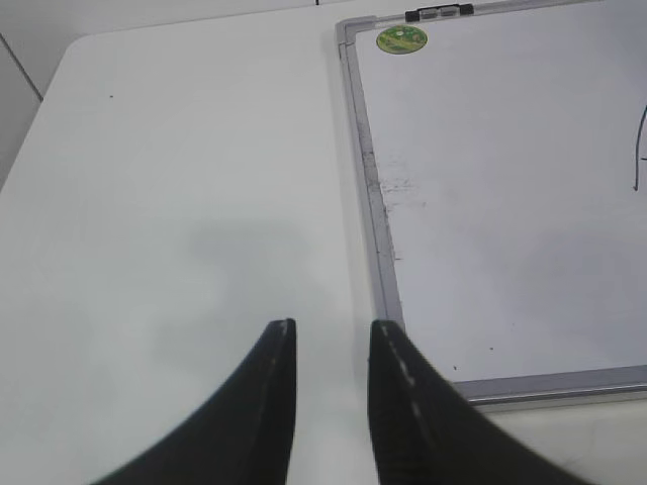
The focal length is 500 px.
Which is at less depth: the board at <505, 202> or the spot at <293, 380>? the spot at <293, 380>
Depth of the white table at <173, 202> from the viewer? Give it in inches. 17.2 inches
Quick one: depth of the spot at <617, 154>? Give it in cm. 41.2 centimeters
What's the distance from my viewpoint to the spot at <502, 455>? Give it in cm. 6.7 centimeters
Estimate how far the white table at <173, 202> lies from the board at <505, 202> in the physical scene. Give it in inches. 11.0 inches
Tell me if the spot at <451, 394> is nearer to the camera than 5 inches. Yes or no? yes
